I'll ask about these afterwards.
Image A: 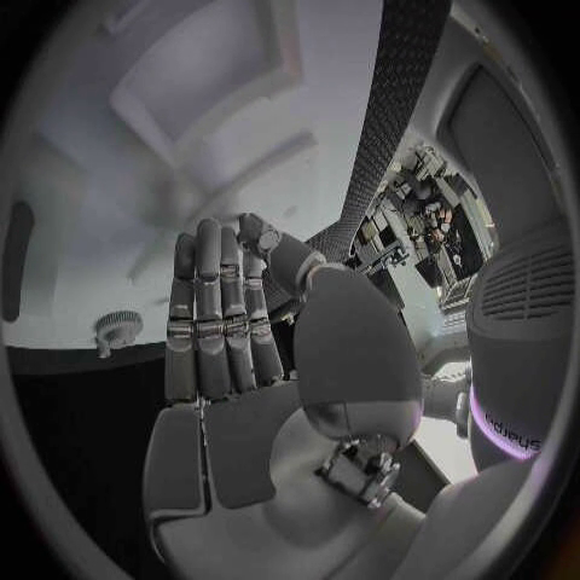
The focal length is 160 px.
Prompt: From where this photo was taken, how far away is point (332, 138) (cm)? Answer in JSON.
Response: {"value_cm": 10.4}

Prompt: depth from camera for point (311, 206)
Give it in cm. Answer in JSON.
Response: {"value_cm": 17.3}

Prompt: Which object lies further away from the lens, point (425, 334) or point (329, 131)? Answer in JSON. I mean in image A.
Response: {"value": "point (425, 334)"}

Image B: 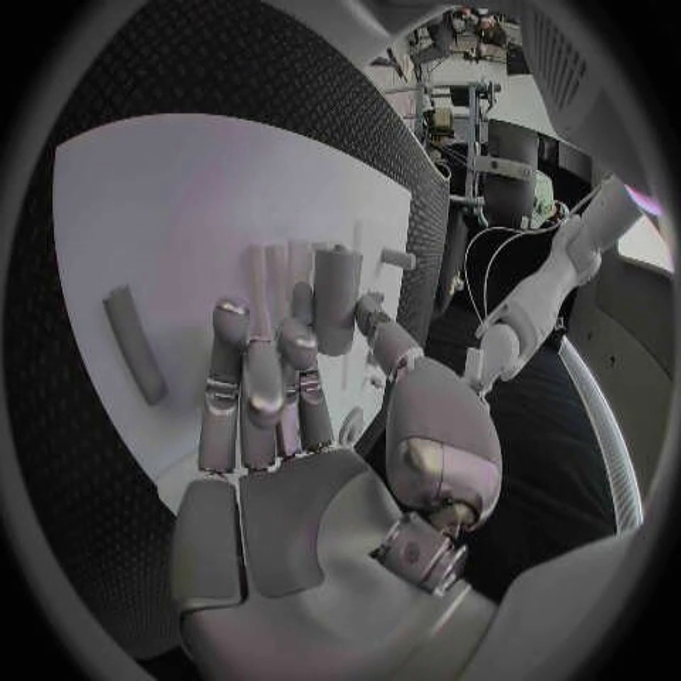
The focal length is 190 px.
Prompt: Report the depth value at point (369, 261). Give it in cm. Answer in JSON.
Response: {"value_cm": 21.6}

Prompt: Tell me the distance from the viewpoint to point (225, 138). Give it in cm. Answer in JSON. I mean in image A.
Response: {"value_cm": 7.0}

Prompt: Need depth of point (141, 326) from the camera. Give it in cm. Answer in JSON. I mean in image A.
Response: {"value_cm": 15.6}

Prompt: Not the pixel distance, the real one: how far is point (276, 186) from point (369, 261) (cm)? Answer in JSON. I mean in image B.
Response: {"value_cm": 13.4}

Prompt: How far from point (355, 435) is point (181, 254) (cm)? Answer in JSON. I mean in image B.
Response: {"value_cm": 31.4}

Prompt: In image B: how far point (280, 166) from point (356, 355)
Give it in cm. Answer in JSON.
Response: {"value_cm": 20.0}

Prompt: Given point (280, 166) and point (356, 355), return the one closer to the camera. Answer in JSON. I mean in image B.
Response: {"value": "point (280, 166)"}

